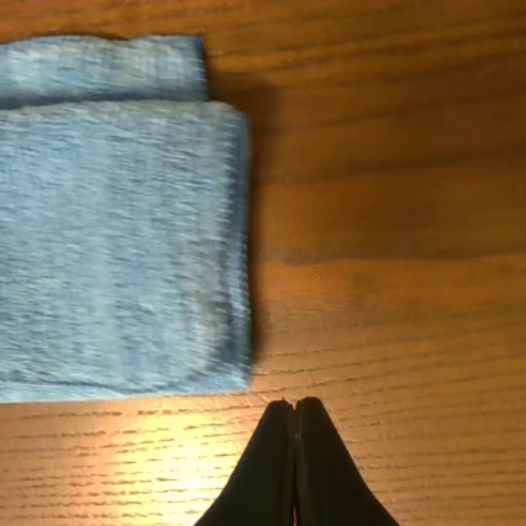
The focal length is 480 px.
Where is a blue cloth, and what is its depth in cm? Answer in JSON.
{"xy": [37, 190], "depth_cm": 15.3}
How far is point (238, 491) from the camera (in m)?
0.060
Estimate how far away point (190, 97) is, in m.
0.151
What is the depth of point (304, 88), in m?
0.149
